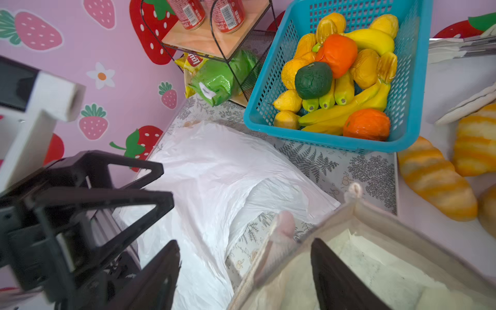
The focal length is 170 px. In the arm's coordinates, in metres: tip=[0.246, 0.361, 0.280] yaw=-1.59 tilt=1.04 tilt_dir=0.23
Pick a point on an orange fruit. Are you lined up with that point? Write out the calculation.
Orange fruit: at (367, 124)
Where the gripper would land if it went straight down: (302, 254)
Error right in the image ≈ 0.137 m
Error up in the image ≈ 0.164 m
Image right, in the arm's axes = (cos(yaw), sin(yaw)) = (cos(-1.59), sin(-1.59)) = (-0.019, -1.000)
Image up, in the arm's axes = (-sin(yaw), cos(yaw)) = (1.000, -0.019)
Move = error right × image right + error up × image up = 0.137 × (-0.019, -1.000) + 0.164 × (1.000, -0.019) = (0.161, -0.140) m
Target = tip + move = (0.246, 0.361) + (0.161, -0.140) = (0.407, 0.221) m
Length of the move = √(0.161² + (-0.140)²) = 0.213 m
Lined up (within 0.02 m)? 0.213 ≥ 0.02, so no
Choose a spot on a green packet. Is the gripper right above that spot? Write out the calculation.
Green packet: at (214, 84)
Where the gripper would land if it went straight down: (302, 254)
Error right in the image ≈ -0.132 m
Error up in the image ≈ 0.331 m
Image right, in the arm's axes = (cos(yaw), sin(yaw)) = (cos(-1.59), sin(-1.59)) = (-0.019, -1.000)
Image up, in the arm's axes = (-sin(yaw), cos(yaw)) = (1.000, -0.019)
Move = error right × image right + error up × image up = -0.132 × (-0.019, -1.000) + 0.331 × (1.000, -0.019) = (0.334, 0.126) m
Target = tip + move = (0.246, 0.361) + (0.334, 0.126) = (0.580, 0.487) m
Length of the move = √(0.334² + 0.126²) = 0.357 m
Lined up (within 0.02 m)? 0.357 ≥ 0.02, so no
